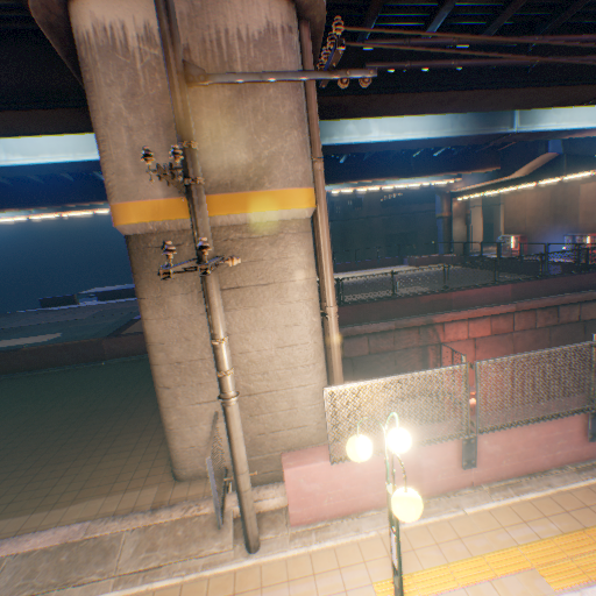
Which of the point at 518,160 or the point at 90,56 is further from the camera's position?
the point at 518,160

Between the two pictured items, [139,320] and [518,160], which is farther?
[518,160]

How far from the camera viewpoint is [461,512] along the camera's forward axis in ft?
17.6

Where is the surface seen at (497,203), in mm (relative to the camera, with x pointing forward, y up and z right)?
(51390, 13307, 28284)

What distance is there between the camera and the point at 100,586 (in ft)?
16.5

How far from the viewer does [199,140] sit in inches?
235

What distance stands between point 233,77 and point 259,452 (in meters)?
5.94

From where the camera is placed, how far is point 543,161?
980 inches

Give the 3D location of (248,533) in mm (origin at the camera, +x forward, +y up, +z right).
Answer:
(5144, -3309, -680)

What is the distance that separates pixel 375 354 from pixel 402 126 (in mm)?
9875

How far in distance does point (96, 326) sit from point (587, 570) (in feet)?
82.1

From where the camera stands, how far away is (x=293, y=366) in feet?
22.1

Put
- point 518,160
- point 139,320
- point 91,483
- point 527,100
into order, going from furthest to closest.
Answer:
point 518,160
point 139,320
point 527,100
point 91,483

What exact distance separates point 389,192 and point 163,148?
1824 inches

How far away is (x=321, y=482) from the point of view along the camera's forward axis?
5.49 meters

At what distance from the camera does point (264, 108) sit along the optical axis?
6.00m

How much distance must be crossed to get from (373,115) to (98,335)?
17.6 metres

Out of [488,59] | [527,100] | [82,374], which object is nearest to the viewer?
[488,59]

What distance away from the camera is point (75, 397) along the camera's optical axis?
11818mm

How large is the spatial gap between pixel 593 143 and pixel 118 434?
1035 inches

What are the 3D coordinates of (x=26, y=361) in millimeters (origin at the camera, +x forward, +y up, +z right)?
(15099, -2505, -10495)

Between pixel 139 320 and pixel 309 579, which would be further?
pixel 139 320

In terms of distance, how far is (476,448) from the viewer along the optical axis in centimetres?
574
